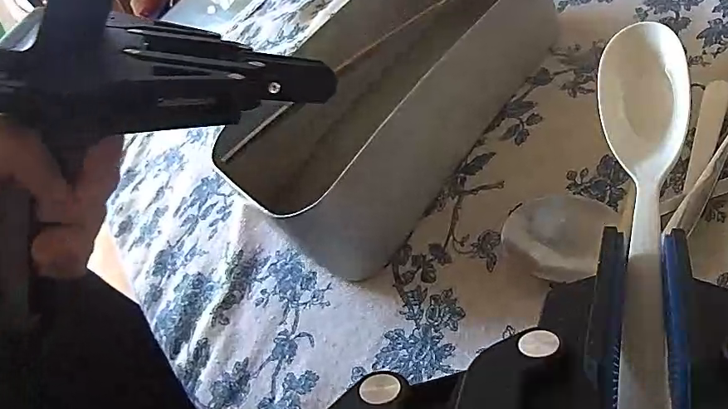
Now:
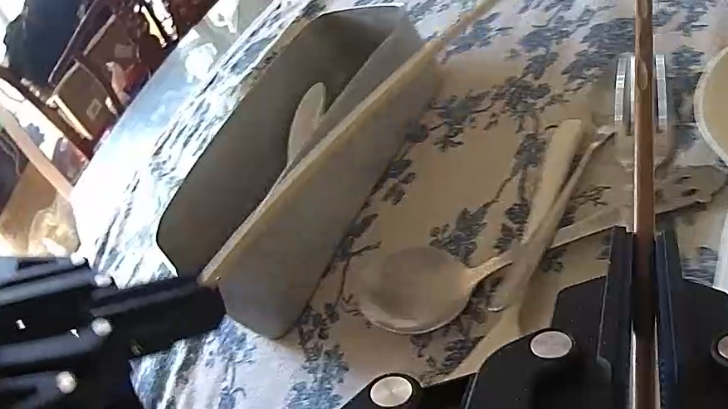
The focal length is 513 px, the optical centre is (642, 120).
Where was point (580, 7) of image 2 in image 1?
out of view
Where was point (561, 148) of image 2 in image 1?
[713, 106]
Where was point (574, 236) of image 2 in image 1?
out of view
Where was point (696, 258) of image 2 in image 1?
out of view
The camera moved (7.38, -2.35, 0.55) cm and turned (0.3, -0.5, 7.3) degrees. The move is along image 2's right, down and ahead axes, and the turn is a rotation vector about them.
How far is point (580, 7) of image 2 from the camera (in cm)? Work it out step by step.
In image 1: out of view, so can't triangulate
Estimated depth ≈ 33.2 cm
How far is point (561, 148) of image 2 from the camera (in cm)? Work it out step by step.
In image 1: (713, 106)
Lens distortion: small
With the camera's turn undone = (713, 106) rotated by (-0.3, 0.5, -7.3) degrees = (715, 99)
Disparity in x = 715 - 561 = 154 px
Pixels from centre = 715 - 642 = 73 px
Depth = (focal length · move right - pixels from centre · move ahead) / disparity = (513 · 7.38 - 73 · 0.55) / 154 = (3785.94 - 40.15) / 154 = 3745.79 / 154 = 24.3 cm
